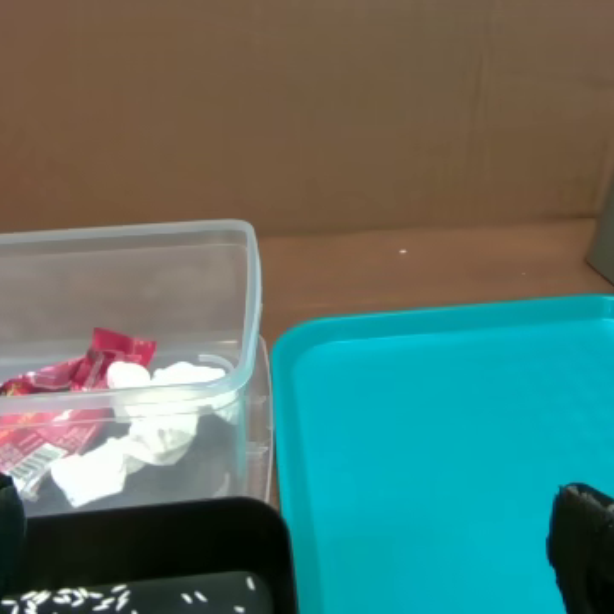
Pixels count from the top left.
| the red wrapper at (41, 440) side relative to gripper (left/right) | left |
| the teal tray at (454, 408) side relative to gripper (left/right) | right |
| the teal tray at (454, 408) forward offset from fingertips along the gripper's axis (mm) | 223 |
